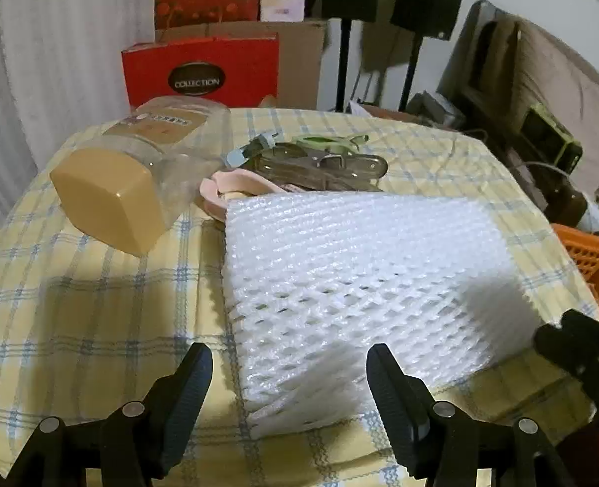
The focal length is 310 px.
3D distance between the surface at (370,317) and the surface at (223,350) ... 2.9 inches
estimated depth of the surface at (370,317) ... 5.4 inches
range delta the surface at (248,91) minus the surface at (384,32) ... -10.6 inches
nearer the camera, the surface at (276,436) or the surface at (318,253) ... The surface at (276,436)
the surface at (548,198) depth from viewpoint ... 16.3 inches
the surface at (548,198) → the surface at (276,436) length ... 22.6 inches
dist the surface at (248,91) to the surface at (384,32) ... 24.7 inches
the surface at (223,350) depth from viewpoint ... 5.7 inches
